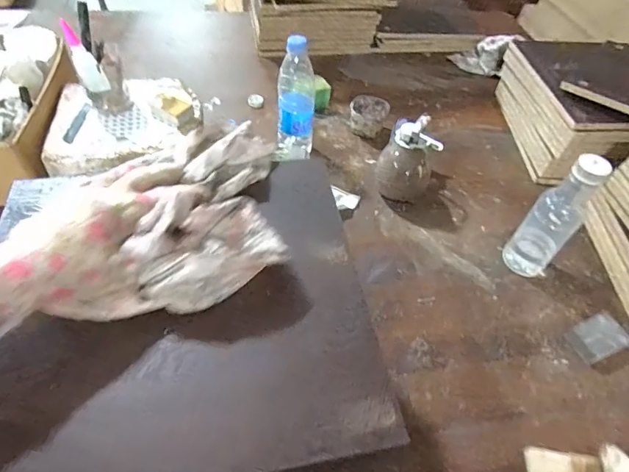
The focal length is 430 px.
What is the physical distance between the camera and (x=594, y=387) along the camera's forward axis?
0.566 meters

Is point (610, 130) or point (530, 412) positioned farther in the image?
point (610, 130)

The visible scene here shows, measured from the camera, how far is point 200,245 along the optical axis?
12.80 inches

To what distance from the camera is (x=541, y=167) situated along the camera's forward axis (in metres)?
0.797

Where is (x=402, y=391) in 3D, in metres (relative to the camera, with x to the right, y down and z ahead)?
(0.112, 0.198, 0.541)

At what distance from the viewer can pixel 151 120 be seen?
2.234 ft

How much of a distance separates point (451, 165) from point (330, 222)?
1.710 feet

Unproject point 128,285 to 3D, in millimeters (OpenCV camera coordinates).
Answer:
(-127, 34, 291)

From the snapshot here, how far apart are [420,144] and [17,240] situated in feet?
1.825

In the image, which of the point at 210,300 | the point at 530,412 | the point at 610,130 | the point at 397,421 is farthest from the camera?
the point at 610,130

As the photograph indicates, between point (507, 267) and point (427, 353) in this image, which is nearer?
point (427, 353)

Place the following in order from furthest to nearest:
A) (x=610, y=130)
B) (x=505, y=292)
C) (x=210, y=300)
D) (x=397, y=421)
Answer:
(x=610, y=130)
(x=505, y=292)
(x=210, y=300)
(x=397, y=421)

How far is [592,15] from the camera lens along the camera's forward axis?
71.26 inches

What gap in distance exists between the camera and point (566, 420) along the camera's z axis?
0.535 meters

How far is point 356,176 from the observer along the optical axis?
30.60 inches

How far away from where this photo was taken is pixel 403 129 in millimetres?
667

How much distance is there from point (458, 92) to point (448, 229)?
43.0 cm

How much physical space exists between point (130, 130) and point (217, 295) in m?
0.463

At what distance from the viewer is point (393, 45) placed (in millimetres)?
1051

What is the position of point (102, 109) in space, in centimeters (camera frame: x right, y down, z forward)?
(-34.1, -20.3, 68.4)

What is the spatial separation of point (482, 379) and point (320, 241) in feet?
1.143

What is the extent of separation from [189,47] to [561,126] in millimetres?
866

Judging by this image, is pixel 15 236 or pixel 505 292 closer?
pixel 15 236
